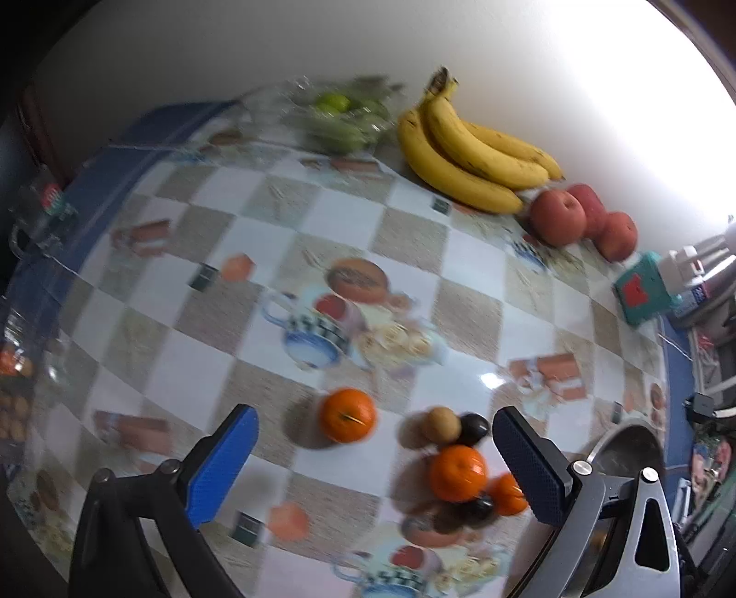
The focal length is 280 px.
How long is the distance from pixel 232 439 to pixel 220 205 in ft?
0.805

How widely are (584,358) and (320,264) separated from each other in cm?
28.2

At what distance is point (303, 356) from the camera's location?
0.659ft

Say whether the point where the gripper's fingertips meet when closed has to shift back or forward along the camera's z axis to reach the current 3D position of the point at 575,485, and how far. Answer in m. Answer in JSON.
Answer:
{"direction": "back", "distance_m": 0.073}

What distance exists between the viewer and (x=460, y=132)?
0.239m

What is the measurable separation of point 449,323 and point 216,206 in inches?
9.92

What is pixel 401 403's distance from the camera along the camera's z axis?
0.199m

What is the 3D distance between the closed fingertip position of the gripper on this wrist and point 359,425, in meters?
0.042

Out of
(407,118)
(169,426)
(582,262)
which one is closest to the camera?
(169,426)

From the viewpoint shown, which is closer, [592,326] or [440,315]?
[440,315]

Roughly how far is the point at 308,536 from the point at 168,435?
0.414 feet

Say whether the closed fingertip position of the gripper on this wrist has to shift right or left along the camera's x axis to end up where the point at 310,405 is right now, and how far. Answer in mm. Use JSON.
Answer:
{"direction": "left", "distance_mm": 44}

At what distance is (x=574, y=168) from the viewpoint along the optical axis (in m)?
0.298

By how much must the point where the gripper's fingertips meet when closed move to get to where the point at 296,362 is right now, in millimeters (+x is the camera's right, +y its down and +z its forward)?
(-56, -7, 68)

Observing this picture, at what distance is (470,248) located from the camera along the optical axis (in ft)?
0.857

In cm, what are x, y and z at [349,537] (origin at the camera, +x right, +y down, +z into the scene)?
(-1.6, 14.8, 15.5)

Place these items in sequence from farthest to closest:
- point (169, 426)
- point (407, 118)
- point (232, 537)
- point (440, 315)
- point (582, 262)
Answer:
point (582, 262)
point (407, 118)
point (440, 315)
point (169, 426)
point (232, 537)

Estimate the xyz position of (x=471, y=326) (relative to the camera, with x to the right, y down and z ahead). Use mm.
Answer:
(83, 2, 230)

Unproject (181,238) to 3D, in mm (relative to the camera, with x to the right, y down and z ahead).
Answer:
(-186, -83, 220)

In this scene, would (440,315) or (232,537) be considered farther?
(440,315)

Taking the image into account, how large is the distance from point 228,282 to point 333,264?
0.298 ft

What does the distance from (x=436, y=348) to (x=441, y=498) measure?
0.118 m

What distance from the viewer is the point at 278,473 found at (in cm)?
16.6

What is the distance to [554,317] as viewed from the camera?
250 millimetres

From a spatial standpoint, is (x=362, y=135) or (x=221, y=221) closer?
(x=221, y=221)

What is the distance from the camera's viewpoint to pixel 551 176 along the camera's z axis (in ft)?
0.887

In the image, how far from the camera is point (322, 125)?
0.853 feet
